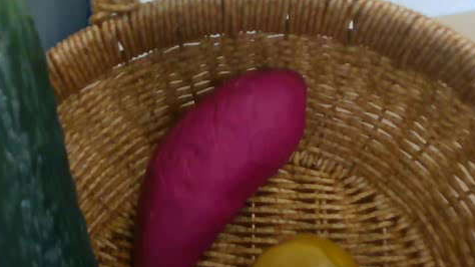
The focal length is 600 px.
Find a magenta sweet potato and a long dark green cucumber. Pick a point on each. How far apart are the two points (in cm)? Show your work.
Magenta sweet potato: at (214, 172), depth: about 25.0 cm
Long dark green cucumber: at (19, 198), depth: about 21.0 cm
Offset in the image plane: about 6.8 cm
Depth offset = 25.0 - 21.0 = 4.0 cm
Distance = sqrt(offset in the image plane^2 + depth offset^2) = sqrt(6.8^2 + 4.0^2) = 7.9 cm
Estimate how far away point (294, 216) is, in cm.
28.0
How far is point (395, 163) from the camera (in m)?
0.267
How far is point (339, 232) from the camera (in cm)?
27.6
